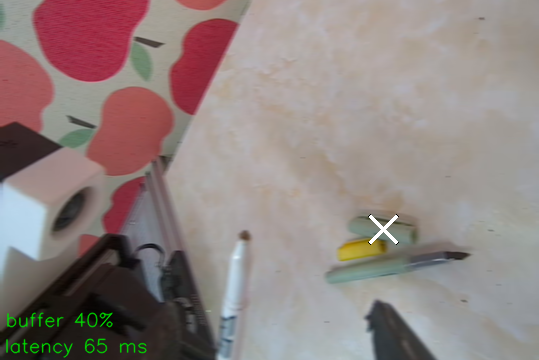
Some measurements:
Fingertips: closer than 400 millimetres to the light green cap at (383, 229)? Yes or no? Yes.
